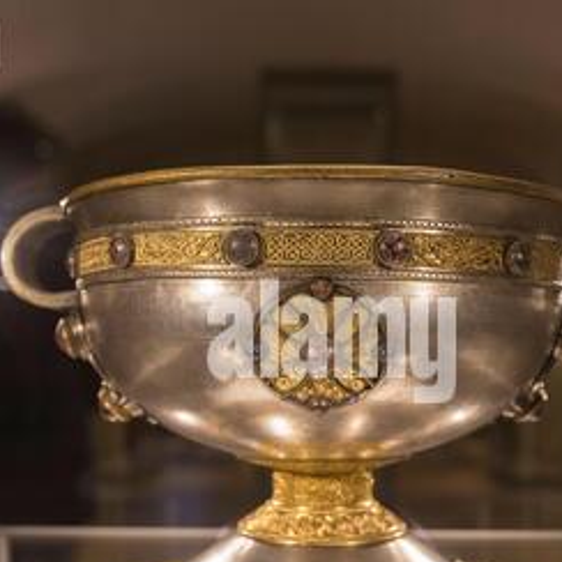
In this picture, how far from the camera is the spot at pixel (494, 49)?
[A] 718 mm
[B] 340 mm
A
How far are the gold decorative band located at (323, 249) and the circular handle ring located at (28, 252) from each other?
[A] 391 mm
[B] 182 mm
B
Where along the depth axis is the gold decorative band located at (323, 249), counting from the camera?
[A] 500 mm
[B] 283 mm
A
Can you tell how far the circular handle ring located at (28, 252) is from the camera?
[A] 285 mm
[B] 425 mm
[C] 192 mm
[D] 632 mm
D
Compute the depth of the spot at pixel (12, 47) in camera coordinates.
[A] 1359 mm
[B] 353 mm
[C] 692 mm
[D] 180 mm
C
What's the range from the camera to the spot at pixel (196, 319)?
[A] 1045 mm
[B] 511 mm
B
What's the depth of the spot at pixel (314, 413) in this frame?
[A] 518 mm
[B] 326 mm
A
